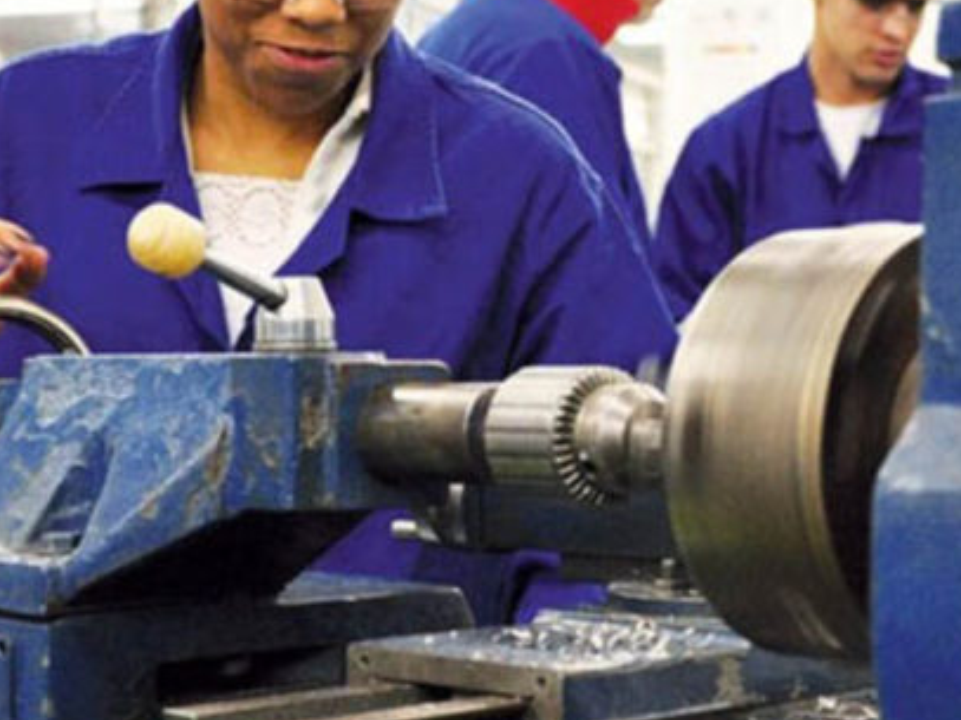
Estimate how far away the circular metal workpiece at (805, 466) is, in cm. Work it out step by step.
Endpoints: (840, 226), (777, 652)
Actual size ≈ 14.6 cm
Size in the image = √((840 − 777)² + (652 − 226)²) = 431 px
Focal length ≈ 1930 px
Depth = focal length × actual size ÷ size in the image = 1930 × 14.6 ÷ 431 = 65.4 cm
